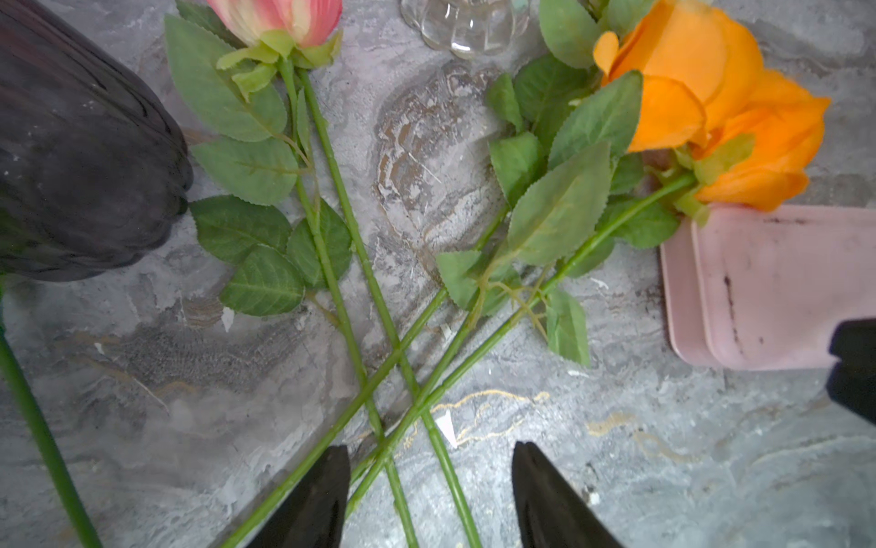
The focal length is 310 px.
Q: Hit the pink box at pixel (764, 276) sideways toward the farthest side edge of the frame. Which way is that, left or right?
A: left
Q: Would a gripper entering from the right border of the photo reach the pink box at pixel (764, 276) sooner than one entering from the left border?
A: yes
